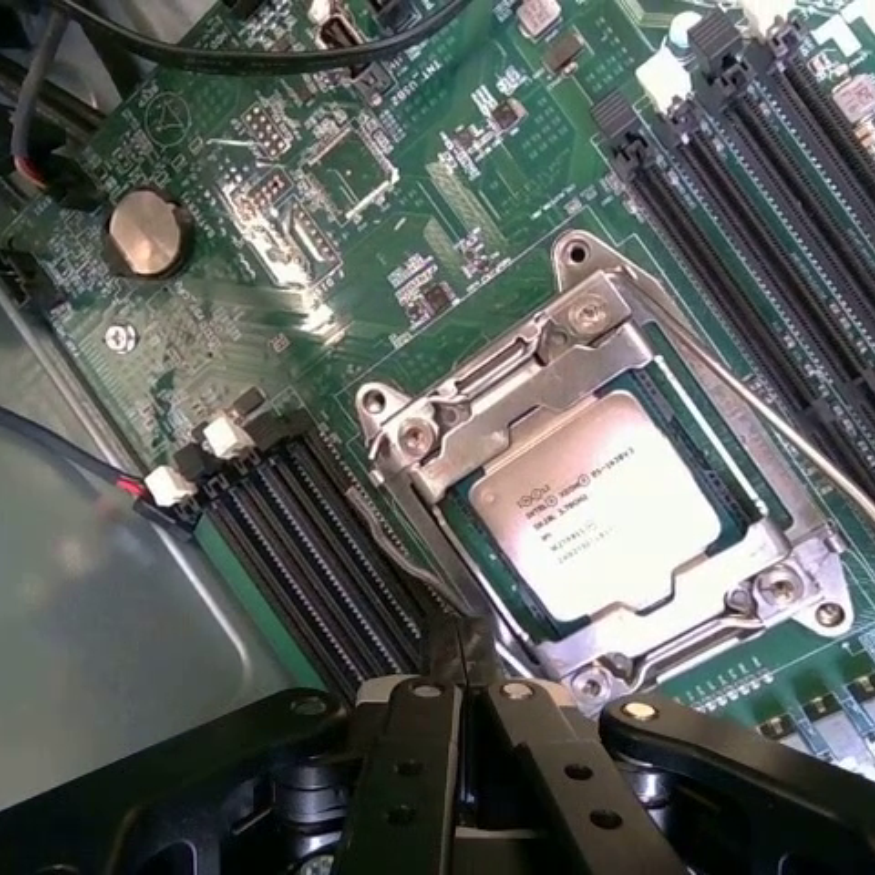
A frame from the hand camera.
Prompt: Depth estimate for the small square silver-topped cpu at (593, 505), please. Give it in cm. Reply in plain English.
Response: The small square silver-topped cpu at (593, 505) has a depth from the camera of 15.4 cm.

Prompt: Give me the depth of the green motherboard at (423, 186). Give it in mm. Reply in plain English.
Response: Looking through the camera, the green motherboard at (423, 186) is about 159 mm away.

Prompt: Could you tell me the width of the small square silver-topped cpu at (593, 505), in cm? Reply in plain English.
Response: Edge to edge, the small square silver-topped cpu at (593, 505) spans 4.2 cm.

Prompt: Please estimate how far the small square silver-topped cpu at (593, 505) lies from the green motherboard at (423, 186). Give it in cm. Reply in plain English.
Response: The distance of the small square silver-topped cpu at (593, 505) from the green motherboard at (423, 186) is about 7.9 cm.

